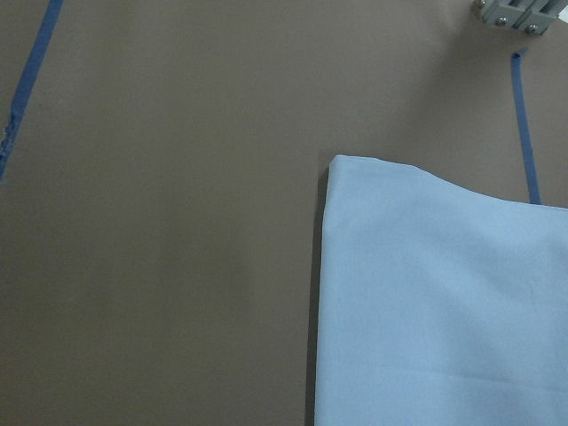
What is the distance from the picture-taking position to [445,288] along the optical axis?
0.295 m

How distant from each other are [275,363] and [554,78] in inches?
14.58

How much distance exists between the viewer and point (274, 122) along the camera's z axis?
318 mm

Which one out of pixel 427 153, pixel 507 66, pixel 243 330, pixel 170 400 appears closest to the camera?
pixel 170 400

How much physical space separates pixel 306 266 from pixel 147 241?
4.21 inches

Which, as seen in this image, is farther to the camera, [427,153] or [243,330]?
[427,153]

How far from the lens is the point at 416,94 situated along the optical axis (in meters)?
0.353

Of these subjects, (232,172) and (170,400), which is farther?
(232,172)

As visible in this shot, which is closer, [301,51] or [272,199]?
[272,199]

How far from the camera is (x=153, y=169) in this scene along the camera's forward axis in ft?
0.941

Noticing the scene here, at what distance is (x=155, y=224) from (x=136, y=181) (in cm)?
3.4

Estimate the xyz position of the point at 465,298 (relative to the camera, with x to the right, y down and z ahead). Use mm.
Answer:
(130, 60, 296)

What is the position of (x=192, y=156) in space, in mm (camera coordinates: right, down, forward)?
(-66, -42, 295)

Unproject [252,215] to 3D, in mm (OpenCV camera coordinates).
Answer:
(-22, 0, 289)

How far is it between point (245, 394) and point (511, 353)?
0.610 feet

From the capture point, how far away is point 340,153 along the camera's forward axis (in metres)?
0.320

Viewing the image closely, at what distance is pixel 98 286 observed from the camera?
254 millimetres

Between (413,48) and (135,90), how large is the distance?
242 mm

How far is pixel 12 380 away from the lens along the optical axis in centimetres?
22.9

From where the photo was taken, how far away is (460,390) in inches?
10.67

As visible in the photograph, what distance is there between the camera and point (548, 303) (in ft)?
1.010

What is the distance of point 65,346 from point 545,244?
349mm

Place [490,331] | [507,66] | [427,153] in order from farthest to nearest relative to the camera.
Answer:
1. [507,66]
2. [427,153]
3. [490,331]
